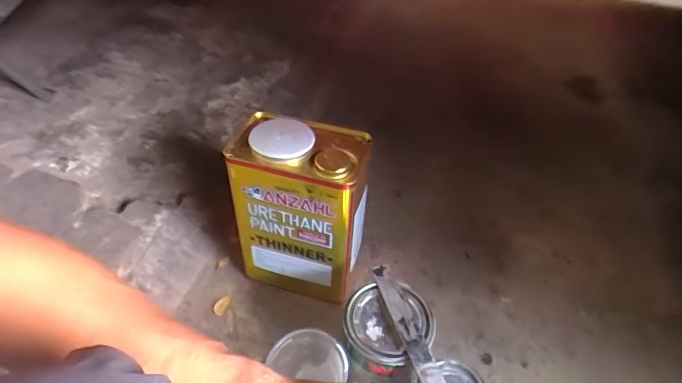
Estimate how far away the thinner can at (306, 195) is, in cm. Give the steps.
Edges: (297, 119), (298, 293)
True span ≈ 24.3 cm
Span in the image = sqrt((298 - 297)^2 + (293 - 119)^2) = 174 px
Focal length ≈ 430 px
Depth = focal length * true span / span in the image = 430 * 24.3 / 174 = 60.1 cm
